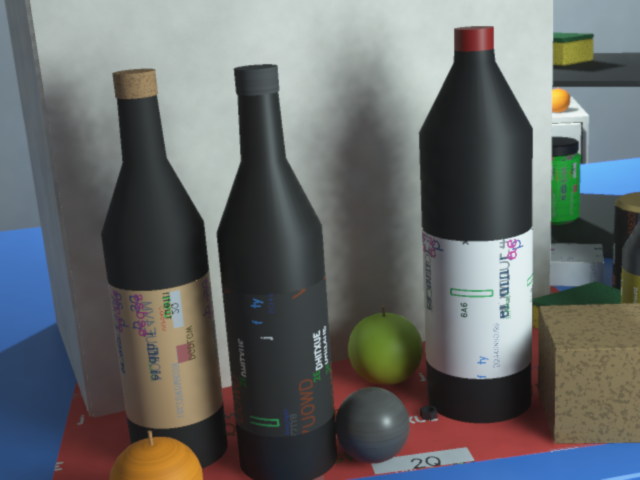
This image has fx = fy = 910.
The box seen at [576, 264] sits one thousand eleven millimetres from the camera.
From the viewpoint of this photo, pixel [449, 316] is seven hundred twenty-three millimetres away.
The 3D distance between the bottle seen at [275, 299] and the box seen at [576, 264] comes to four hundred ninety-five millimetres.
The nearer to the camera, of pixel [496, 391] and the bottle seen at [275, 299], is the bottle seen at [275, 299].
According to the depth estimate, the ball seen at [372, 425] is six hundred sixty-four millimetres from the camera.
